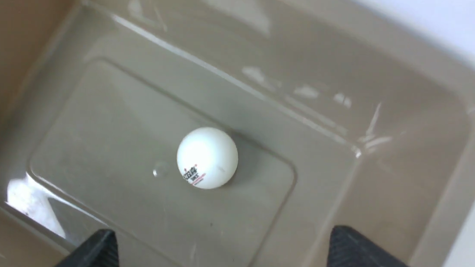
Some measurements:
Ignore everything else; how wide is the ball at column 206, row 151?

3.9 cm.

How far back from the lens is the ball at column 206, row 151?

23.9 cm.

